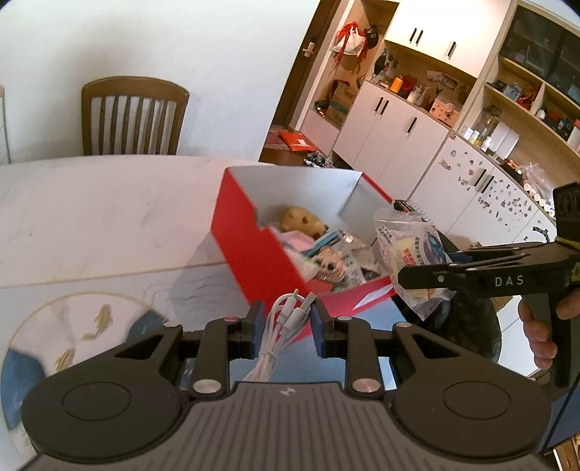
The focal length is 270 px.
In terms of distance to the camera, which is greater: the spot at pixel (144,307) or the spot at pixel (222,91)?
The spot at pixel (222,91).
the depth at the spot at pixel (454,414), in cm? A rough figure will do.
4 cm.
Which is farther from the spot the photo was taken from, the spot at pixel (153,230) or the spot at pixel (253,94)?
The spot at pixel (253,94).
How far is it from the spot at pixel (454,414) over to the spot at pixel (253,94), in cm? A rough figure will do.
131 cm.
